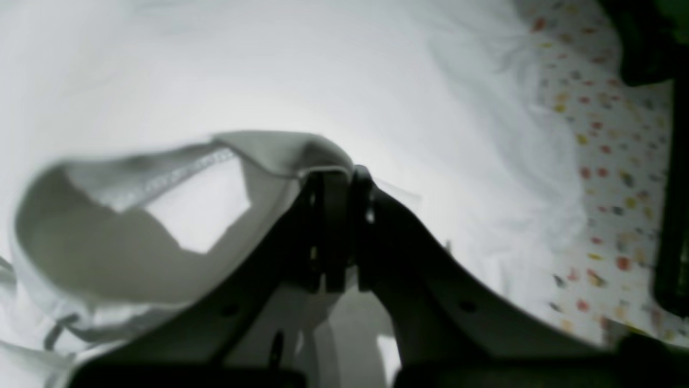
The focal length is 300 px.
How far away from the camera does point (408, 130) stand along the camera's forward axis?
223 millimetres

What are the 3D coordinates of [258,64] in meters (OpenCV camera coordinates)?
(-0.062, -0.091, 0.208)

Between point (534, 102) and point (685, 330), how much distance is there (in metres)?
0.240

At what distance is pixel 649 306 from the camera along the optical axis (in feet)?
0.803

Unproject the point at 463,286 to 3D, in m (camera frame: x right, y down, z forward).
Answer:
(0.025, 0.020, 0.062)

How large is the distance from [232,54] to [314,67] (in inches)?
2.26

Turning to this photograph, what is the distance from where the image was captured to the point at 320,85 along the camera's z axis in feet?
0.708

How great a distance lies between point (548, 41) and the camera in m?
0.278

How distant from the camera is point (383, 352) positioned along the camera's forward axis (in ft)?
0.557

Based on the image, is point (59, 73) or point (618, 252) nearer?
point (59, 73)

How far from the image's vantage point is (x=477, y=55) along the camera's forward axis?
0.253 m

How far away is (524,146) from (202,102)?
0.249 m

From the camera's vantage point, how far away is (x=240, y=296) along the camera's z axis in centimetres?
6.1

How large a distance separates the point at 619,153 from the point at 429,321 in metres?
0.325

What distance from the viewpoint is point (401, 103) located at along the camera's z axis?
227mm

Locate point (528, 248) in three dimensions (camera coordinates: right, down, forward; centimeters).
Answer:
(14.0, 4.1, 22.5)

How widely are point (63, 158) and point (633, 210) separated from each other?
17.03 inches

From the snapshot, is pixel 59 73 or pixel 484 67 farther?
pixel 484 67

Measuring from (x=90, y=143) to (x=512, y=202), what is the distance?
0.288 metres

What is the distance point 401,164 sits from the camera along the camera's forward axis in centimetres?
21.5

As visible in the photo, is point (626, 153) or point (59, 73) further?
point (626, 153)
